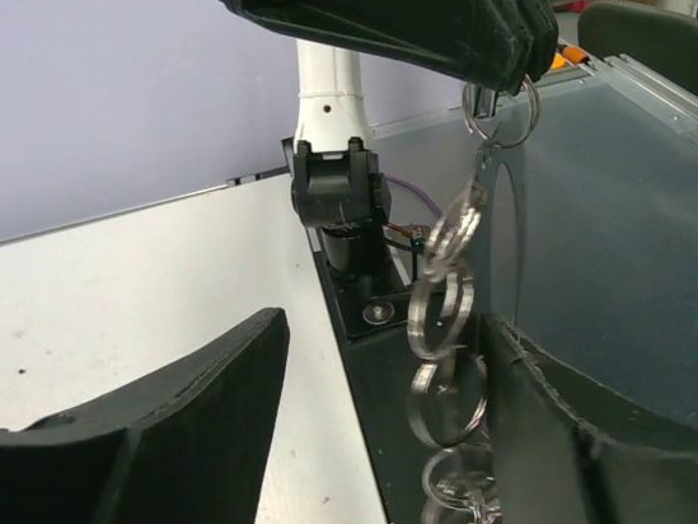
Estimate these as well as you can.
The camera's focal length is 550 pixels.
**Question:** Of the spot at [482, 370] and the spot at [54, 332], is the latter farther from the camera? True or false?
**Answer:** True.

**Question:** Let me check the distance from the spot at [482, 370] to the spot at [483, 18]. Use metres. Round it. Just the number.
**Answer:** 0.08

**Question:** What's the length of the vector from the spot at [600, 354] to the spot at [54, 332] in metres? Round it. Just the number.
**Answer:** 0.55

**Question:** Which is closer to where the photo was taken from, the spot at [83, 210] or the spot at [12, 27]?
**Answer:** spot at [12, 27]

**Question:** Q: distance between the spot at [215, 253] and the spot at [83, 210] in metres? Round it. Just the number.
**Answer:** 0.28

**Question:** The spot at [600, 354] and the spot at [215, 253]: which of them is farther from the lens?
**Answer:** spot at [215, 253]

